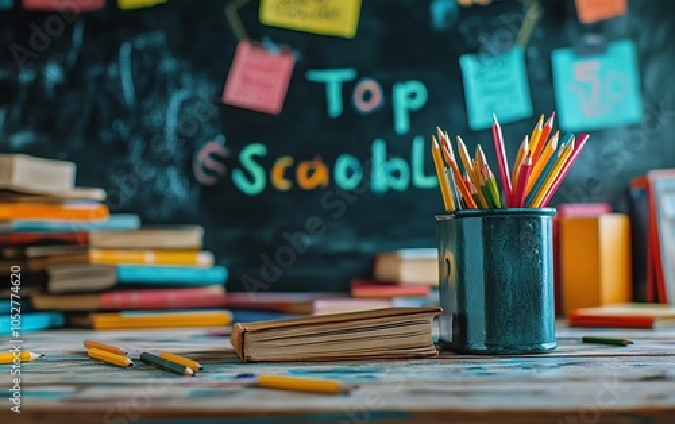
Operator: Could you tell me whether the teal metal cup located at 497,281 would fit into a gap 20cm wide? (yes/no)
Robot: Yes.
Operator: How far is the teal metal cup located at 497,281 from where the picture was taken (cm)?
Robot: Approx. 87.8cm.
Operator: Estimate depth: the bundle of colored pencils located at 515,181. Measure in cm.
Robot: Approx. 89.5cm.
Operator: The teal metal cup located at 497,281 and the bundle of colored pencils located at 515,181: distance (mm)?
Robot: Approx. 78mm.
